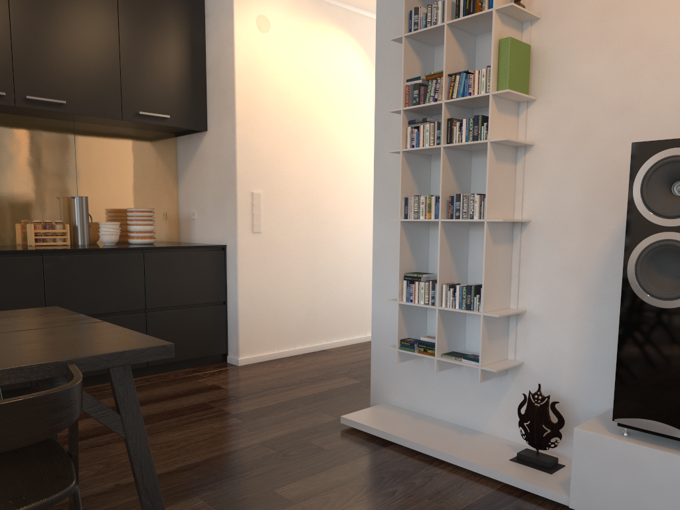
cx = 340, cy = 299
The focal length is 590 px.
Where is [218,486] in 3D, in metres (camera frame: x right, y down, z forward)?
(-0.49, 0.76, 2.37)

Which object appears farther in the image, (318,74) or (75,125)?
(318,74)

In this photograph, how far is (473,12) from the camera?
8.00ft

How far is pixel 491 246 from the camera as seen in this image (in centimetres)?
251

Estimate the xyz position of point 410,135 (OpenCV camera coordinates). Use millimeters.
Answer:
(333, -770, 2767)

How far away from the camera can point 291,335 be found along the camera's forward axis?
4.67 m

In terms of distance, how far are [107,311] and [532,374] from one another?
2.64 metres

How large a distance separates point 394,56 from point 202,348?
2417 millimetres

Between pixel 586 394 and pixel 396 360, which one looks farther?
pixel 396 360

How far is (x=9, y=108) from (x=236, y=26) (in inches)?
61.9

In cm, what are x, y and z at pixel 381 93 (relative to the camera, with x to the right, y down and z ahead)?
(22, -110, 313)

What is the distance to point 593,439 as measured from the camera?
2.08m

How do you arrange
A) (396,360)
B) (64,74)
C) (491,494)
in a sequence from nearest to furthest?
(491,494) < (396,360) < (64,74)

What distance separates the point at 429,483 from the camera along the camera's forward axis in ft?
7.92

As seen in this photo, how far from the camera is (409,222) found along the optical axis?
9.37ft

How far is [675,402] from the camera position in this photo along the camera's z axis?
1903mm

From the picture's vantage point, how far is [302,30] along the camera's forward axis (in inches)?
175

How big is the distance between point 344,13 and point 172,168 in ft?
6.11

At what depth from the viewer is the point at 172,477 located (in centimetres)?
245

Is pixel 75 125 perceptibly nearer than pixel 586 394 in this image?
No

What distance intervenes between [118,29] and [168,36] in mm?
352

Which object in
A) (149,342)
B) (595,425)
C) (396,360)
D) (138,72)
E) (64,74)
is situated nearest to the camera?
(149,342)

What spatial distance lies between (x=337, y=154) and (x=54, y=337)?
3.30 m
